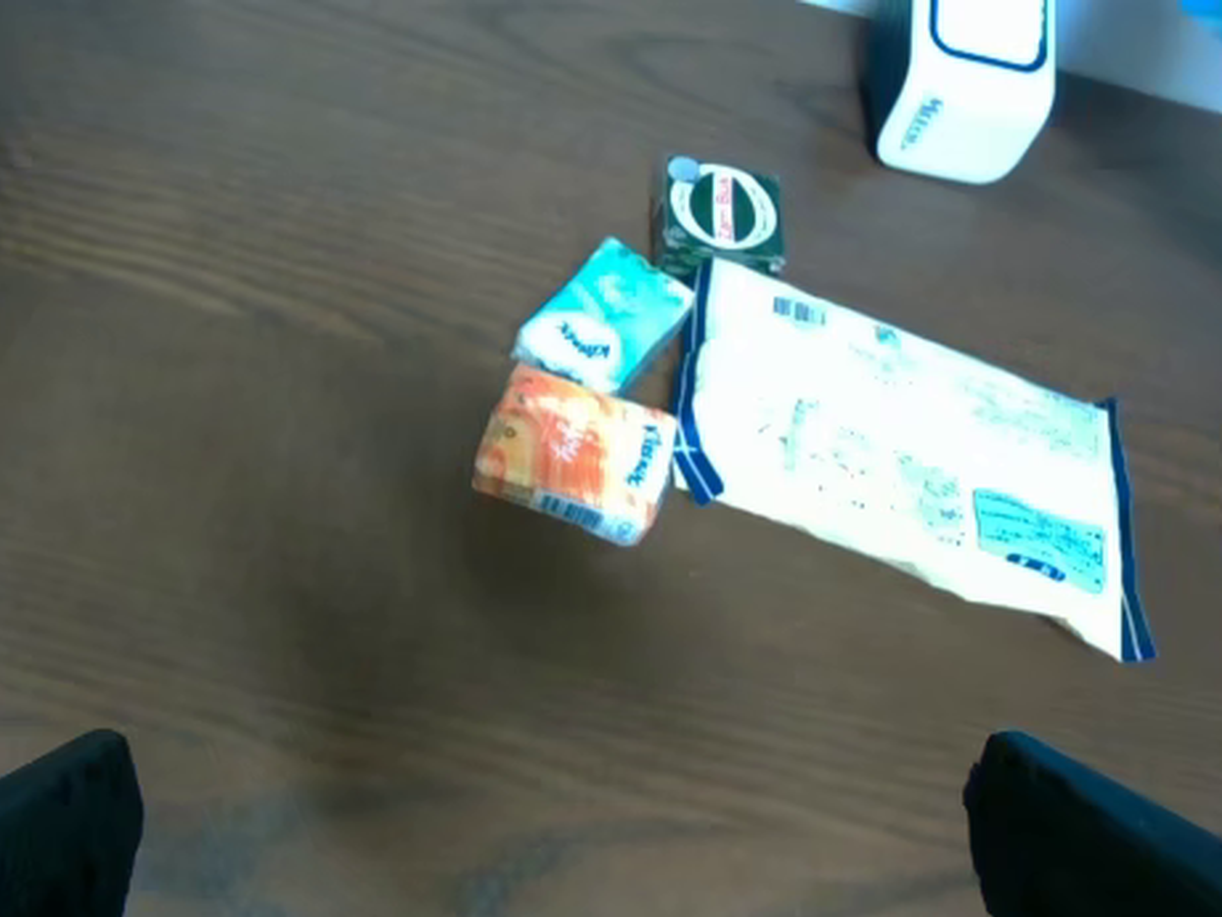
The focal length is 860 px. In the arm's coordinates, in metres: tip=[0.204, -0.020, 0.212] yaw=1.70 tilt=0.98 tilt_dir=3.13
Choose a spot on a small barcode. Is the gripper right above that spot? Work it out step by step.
Small barcode: pixel (791, 308)
Going straight down, the gripper lands at: (407, 895)
Gap right in the picture: about 0.146 m
Gap up in the picture: about 0.236 m
Picture right, in the arm's axes = (cos(yaw), sin(yaw)) = (cos(1.70), sin(1.70)) = (-0.129, 0.992)
Picture up, in the arm's axes = (-sin(yaw), cos(yaw)) = (-0.992, -0.129)
Move = gap right * picture right + gap up * picture up = 0.146 * (-0.129, 0.992) + 0.236 * (-0.992, -0.129) = (-0.253, 0.114) m
Target = tip + move = (0.204, -0.020) + (-0.253, 0.114) = (-0.049, 0.094) m
Length of the move = sqrt((-0.253)^2 + 0.114^2) = 0.277 m
Lined up (within 0.02 m)? 0.277 >= 0.02, so no
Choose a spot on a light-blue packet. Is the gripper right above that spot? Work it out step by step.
Light-blue packet: pixel (597, 332)
Going straight down, the gripper lands at: (407, 895)
Gap right in the picture: about 0.060 m
Gap up in the picture: about 0.218 m
Picture right, in the arm's axes = (cos(yaw), sin(yaw)) = (cos(1.70), sin(1.70)) = (-0.129, 0.992)
Picture up, in the arm's axes = (-sin(yaw), cos(yaw)) = (-0.992, -0.129)
Move = gap right * picture right + gap up * picture up = 0.060 * (-0.129, 0.992) + 0.218 * (-0.992, -0.129) = (-0.224, 0.031) m
Target = tip + move = (0.204, -0.020) + (-0.224, 0.031) = (-0.020, 0.011) m
Length of the move = sqrt((-0.224)^2 + 0.031^2) = 0.226 m
Lined up (within 0.02 m)? 0.226 >= 0.02, so no
